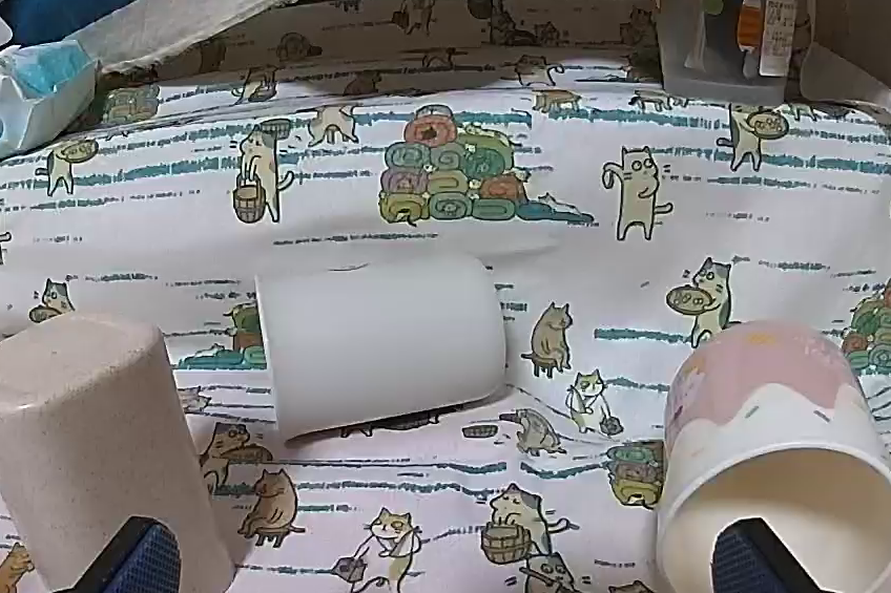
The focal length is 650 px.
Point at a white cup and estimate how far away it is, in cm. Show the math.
Location: (380, 340)
Edges: (267, 358), (502, 317)
Size in pixels = √((502 - 267)² + (358 - 317)²) = 239 px
Actual size ≈ 10.8 cm
Distance = focal length × actual size / size in pixels = 650 × 10.8 / 239 = 29.4 cm
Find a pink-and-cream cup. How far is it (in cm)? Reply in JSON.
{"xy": [771, 435], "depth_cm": 16.3}
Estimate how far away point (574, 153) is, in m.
0.31
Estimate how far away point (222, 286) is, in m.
0.34
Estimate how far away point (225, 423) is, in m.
0.32
